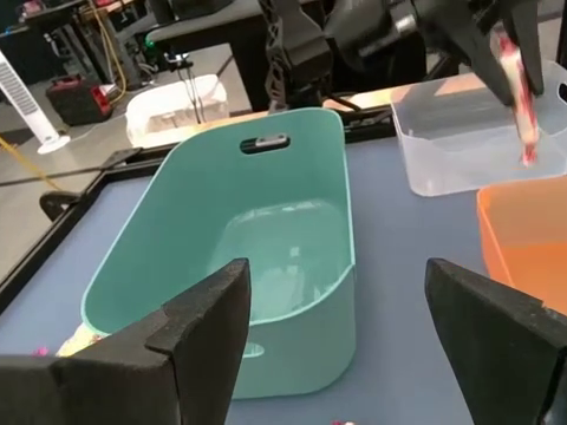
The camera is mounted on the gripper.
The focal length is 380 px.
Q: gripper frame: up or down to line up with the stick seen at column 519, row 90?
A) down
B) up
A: B)
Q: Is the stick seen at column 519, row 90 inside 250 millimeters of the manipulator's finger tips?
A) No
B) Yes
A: B)
